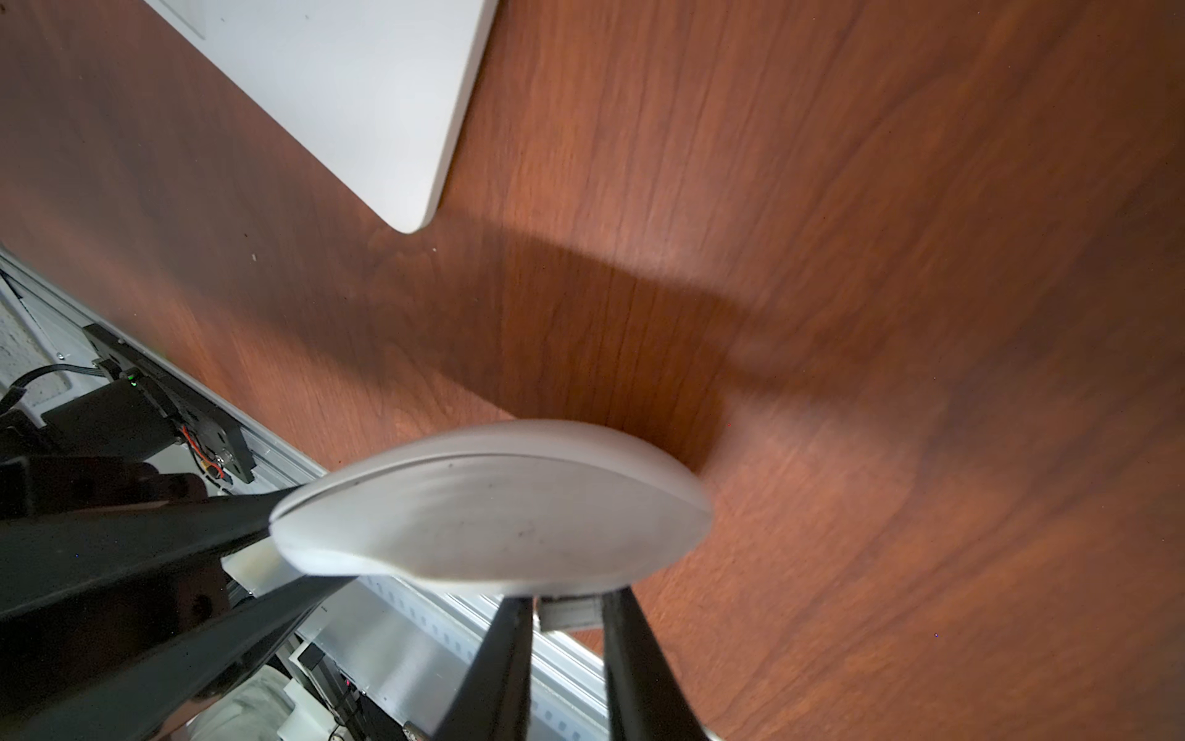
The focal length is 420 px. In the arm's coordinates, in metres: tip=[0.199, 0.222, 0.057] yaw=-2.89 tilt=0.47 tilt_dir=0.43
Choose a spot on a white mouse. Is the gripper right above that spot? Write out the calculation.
White mouse: at (528, 505)
Going straight down, the gripper lands at: (576, 600)
Offset right in the image ≈ -0.011 m
Offset up in the image ≈ 0.023 m
Image right, in the arm's axes = (cos(yaw), sin(yaw)) = (cos(-2.89), sin(-2.89)) = (-0.969, -0.249)
Image up, in the arm's axes = (-sin(yaw), cos(yaw)) = (0.249, -0.969)
Move = offset right × image right + offset up × image up = -0.011 × (-0.969, -0.249) + 0.023 × (0.249, -0.969) = (0.016, -0.020) m
Target = tip + move = (0.199, 0.222) + (0.016, -0.020) = (0.215, 0.202) m
Distance to move = √(0.016² + (-0.020)²) = 0.026 m
Lined up (within 0.02 m)? 0.026 ≥ 0.02, so no
